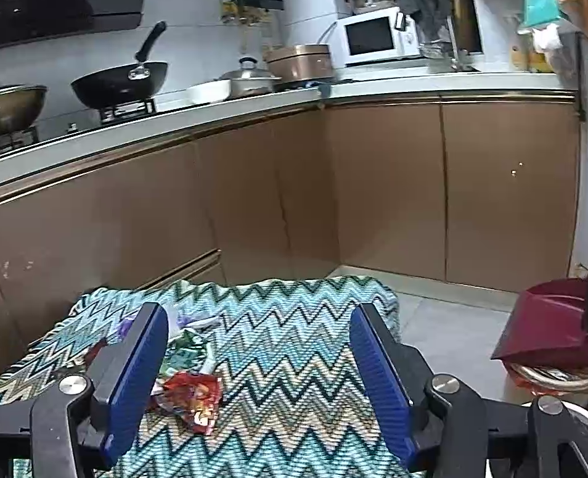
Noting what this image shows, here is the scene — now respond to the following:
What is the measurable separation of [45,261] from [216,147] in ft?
1.709

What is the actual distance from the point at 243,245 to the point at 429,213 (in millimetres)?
635

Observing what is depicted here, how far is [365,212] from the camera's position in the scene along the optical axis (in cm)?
139.7

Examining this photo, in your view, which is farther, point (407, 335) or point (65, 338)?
point (407, 335)

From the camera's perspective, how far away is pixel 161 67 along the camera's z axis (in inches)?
38.64

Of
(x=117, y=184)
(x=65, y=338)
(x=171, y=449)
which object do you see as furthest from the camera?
(x=117, y=184)

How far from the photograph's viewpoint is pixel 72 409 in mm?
64

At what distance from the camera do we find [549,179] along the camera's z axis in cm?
94.0

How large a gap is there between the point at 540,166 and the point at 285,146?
31.93 inches

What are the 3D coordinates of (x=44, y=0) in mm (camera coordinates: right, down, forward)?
(-772, -746, 823)

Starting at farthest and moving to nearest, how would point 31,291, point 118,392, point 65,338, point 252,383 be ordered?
1. point 31,291
2. point 65,338
3. point 252,383
4. point 118,392

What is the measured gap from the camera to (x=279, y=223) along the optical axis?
121.7 cm

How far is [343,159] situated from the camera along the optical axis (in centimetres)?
136.1

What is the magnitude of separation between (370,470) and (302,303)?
13.30 inches

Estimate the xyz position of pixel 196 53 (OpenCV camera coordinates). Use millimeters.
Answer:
(-422, -815, 1495)

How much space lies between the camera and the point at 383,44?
5.158 ft

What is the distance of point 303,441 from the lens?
14.33 inches

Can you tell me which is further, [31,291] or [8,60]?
[8,60]

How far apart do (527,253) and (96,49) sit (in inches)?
65.42

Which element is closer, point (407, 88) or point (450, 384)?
point (450, 384)

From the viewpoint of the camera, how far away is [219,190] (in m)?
0.998

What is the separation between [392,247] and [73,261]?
1.075 metres

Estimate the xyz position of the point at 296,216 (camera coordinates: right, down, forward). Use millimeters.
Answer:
(10, -75, 1286)
